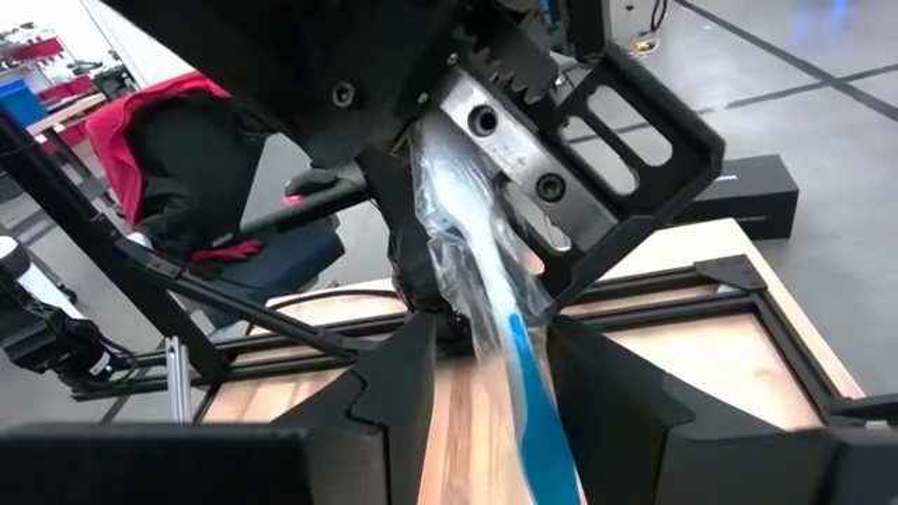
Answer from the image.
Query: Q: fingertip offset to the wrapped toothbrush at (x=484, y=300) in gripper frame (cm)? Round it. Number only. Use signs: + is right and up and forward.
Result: 0, 1, 0
